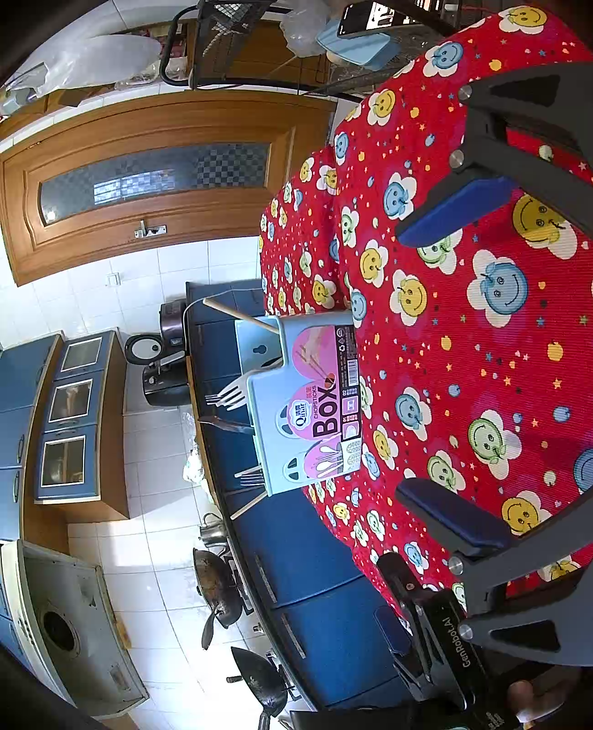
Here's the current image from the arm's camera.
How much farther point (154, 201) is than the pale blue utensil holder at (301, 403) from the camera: 32 inches.
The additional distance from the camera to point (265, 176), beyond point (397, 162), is 43 inches.
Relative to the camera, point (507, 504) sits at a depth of 5 inches.
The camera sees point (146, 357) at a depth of 58 inches.
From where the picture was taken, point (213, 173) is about 44 inches away.
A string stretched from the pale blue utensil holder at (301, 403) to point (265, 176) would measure 57 inches.
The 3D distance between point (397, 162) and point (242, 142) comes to 55 inches.
